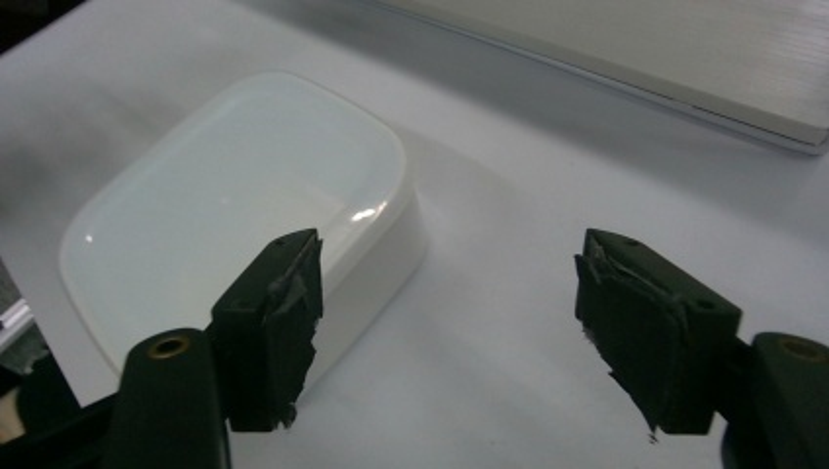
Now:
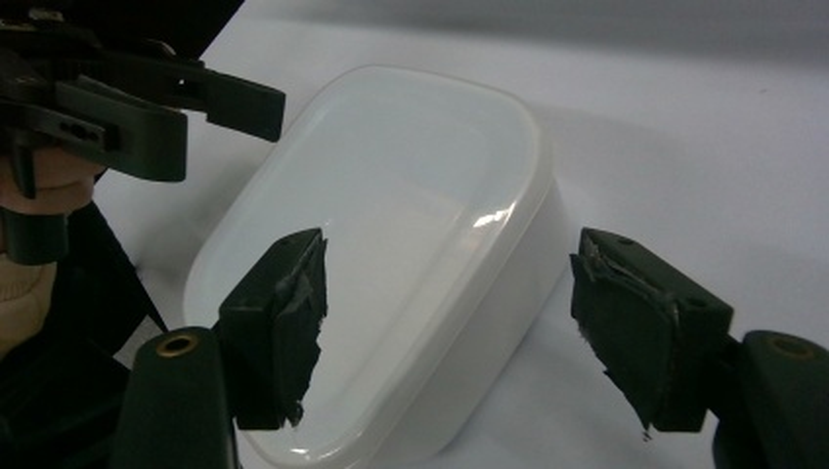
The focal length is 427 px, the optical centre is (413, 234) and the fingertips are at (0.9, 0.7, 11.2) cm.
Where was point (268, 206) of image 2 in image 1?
[161, 180]
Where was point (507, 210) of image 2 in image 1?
[376, 209]
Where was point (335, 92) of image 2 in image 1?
[243, 87]
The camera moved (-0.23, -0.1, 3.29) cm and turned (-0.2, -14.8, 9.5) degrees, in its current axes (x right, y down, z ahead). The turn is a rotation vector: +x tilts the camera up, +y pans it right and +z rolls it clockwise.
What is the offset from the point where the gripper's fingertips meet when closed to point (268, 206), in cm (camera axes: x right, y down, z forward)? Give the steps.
Match in image 1: (161, 180)
Lens distortion: small, but the point shifts too little to triangulate reliably
Depth by eye: about 16.4 cm
Right of the camera = (x - centre x) * depth / focal length = (268 - 413) * 16.4 / 427 = -5.6 cm
Down from the camera = (y - centre y) * depth / focal length = (206 - 234) * 16.4 / 427 = -1.1 cm
From the fingertips = (right, down, depth) - fingertips = (-5.6, -1.1, 16.4) - (0.9, 0.7, 11.2) = (-6.5, -1.8, 5.2) cm
Would closing now pinch that exact spot? no
